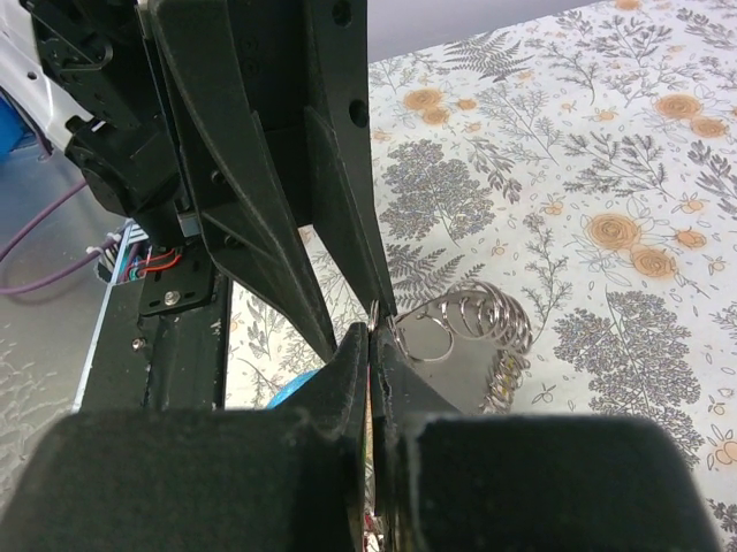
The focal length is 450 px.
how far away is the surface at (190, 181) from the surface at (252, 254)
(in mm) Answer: 38mm
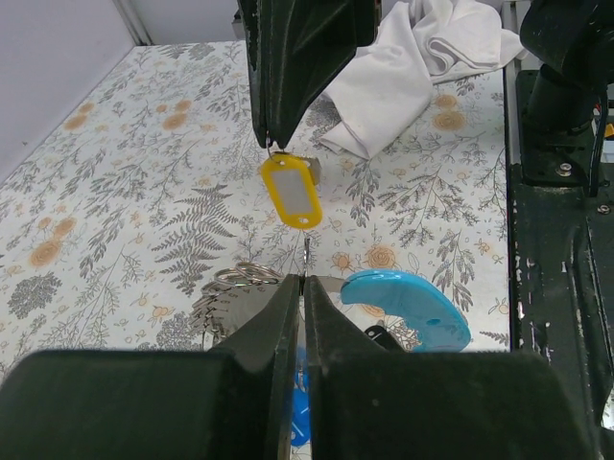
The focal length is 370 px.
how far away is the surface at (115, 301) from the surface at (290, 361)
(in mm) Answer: 376mm
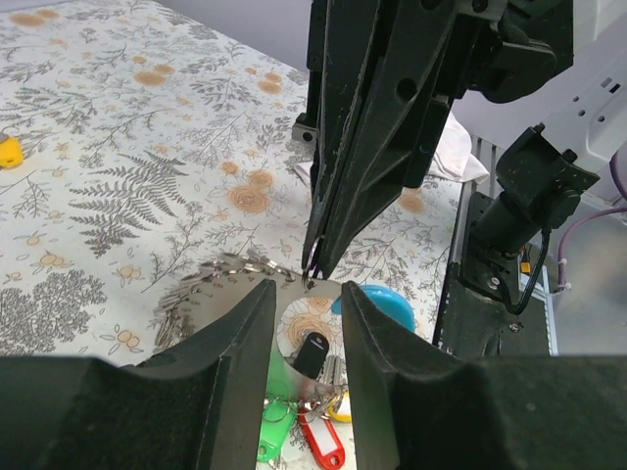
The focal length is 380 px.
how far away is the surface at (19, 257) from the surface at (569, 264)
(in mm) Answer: 622mm
